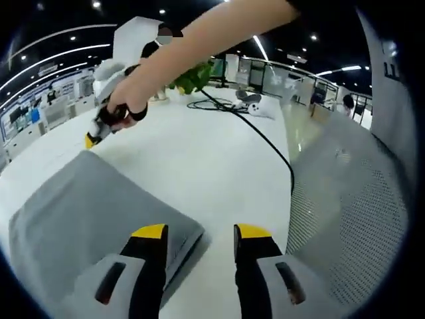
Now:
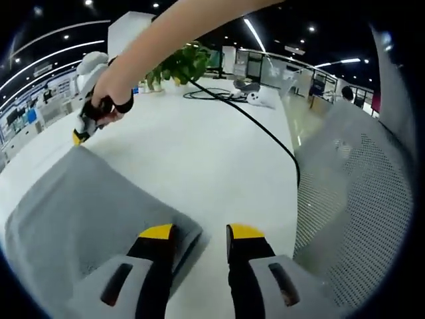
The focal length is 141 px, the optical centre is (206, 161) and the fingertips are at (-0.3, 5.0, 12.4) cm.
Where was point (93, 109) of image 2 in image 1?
[109, 115]
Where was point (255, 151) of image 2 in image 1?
[256, 159]
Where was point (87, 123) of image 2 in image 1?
[102, 128]
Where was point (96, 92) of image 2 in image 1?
[113, 99]
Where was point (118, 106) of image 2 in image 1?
[134, 114]
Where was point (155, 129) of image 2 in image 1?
[161, 138]
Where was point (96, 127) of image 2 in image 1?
[109, 131]
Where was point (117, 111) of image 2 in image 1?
[131, 118]
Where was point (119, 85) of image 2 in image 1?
[138, 94]
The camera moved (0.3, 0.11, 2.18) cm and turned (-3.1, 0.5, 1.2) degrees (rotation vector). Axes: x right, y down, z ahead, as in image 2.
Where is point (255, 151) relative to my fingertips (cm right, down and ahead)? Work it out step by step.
Same point in image 1: (256, 159)
Lens distortion: small
Without the rotation = (256, 159) rotated by (3.1, -0.5, -1.2) degrees = (255, 150)
Parallax in y = 150 - 151 = -1 px, too small to triangulate
Estimated depth ≈ 26.2 cm
Right of the camera ≈ 9.6 cm
Down from the camera ≈ -1.9 cm
From the fingertips = (right, down, depth) - fingertips = (9.6, -1.9, 26.2) - (-0.3, 5.0, 12.4) = (9.9, -6.9, 13.8) cm
If I closed now, would that point be between the fingertips? no
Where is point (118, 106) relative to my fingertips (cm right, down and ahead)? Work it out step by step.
Same point in image 1: (134, 114)
Lens distortion: noticeable, but triangulation still works here
Without the rotation = (134, 114) rotated by (3.1, -0.5, -1.2) degrees = (130, 107)
Parallax in x = 130 - 118 = 12 px
Pixels from centre = 130 - 206 = -76 px
Depth = (focal length × move right - pixels from centre × move ahead) / parallax = (141 × 0.3 - (-76) × 2.18) / 12 = (42.3 - (-165.68)) / 12 = 207.98 / 12 = 17.3 cm
Right of the camera ≈ -13.5 cm
Down from the camera ≈ -8.3 cm
From the fingertips = (right, down, depth) - fingertips = (-13.5, -8.3, 17.3) - (-0.3, 5.0, 12.4) = (-13.2, -13.3, 4.9) cm
If I closed now, would that point be between the fingertips? no
